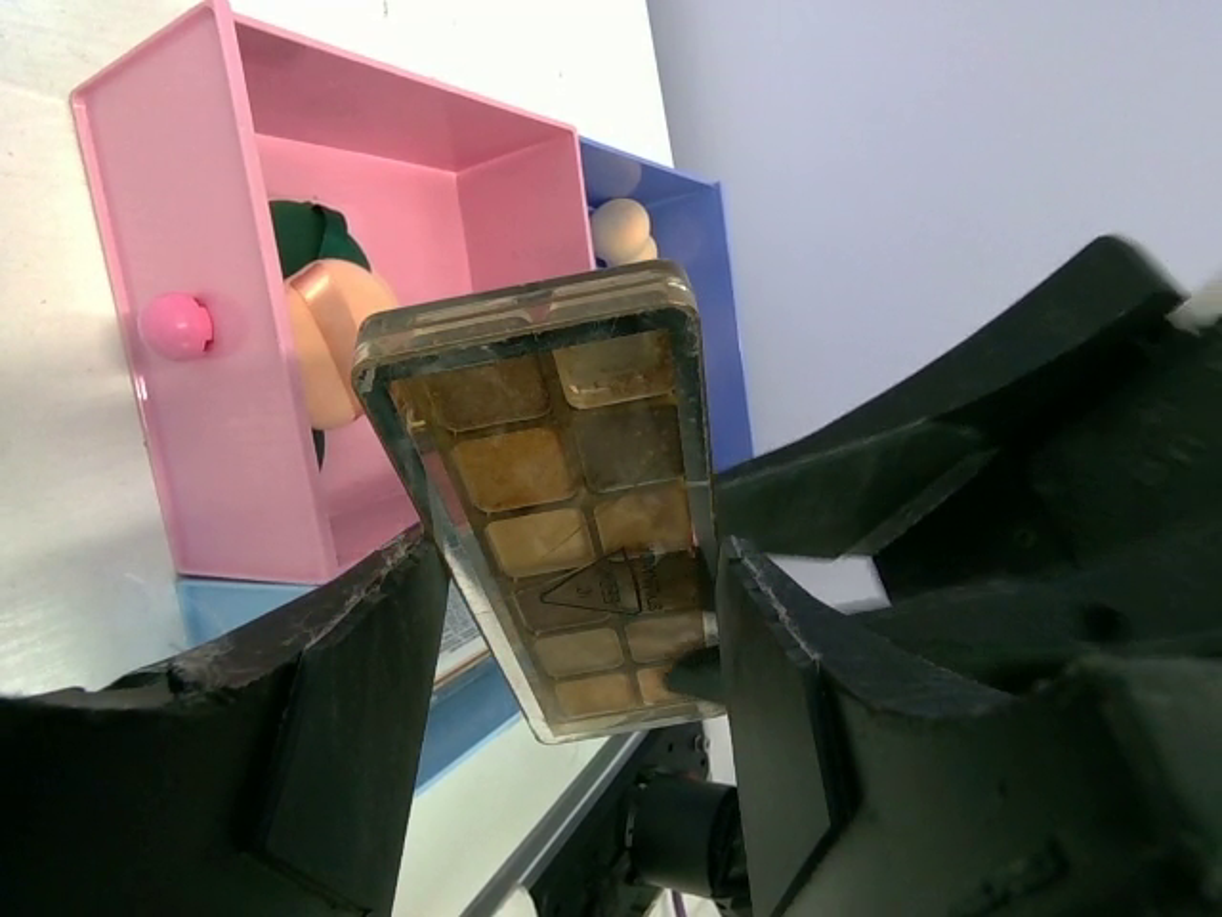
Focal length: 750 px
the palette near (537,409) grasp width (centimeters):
5.0
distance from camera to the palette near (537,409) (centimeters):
11.9
